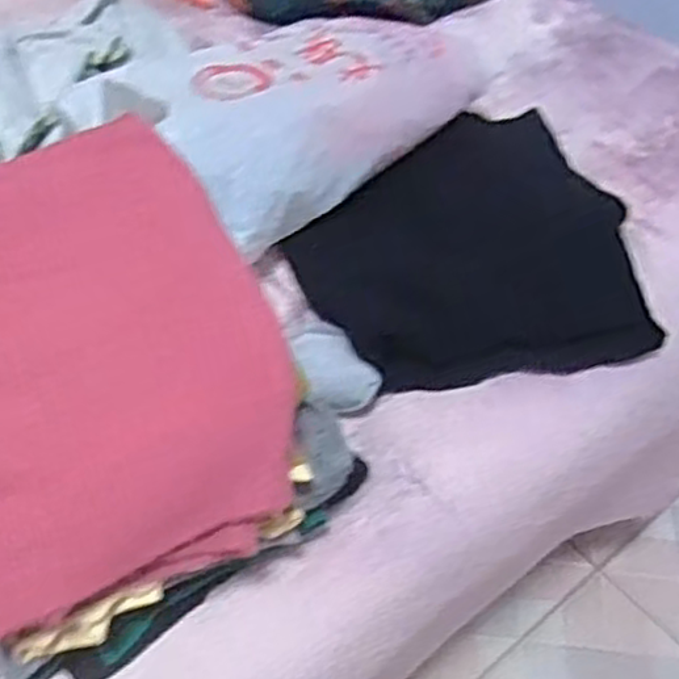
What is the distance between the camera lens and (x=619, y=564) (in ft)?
3.66

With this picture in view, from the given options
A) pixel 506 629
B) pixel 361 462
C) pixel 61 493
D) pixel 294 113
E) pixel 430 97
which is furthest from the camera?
pixel 506 629

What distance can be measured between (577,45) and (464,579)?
0.61 metres

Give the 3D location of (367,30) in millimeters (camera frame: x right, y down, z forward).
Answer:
(21, -267, 817)

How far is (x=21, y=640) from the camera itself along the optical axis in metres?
0.49

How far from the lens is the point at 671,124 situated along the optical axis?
954 millimetres

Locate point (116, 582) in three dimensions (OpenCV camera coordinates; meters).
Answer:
(-0.128, 0.140, 0.483)

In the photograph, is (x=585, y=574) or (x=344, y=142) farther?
(x=585, y=574)

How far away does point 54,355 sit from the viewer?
50.7 cm

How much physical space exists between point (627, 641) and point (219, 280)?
758 millimetres

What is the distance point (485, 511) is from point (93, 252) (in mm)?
353

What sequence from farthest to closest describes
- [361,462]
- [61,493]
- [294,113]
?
[294,113] > [361,462] > [61,493]

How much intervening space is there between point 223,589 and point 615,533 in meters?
0.70

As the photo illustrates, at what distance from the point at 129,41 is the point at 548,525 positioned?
24.26 inches

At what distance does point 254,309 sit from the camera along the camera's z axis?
0.56 m

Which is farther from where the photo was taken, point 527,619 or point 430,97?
point 527,619

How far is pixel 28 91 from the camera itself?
0.80 m

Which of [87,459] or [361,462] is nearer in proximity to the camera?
[87,459]

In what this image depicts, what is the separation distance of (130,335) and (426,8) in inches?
24.67

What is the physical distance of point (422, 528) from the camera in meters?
0.65

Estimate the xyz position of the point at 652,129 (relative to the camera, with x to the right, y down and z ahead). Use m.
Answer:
(0.303, -0.202, 0.938)

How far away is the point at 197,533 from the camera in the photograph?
50.7cm

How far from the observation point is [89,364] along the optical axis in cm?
51.3
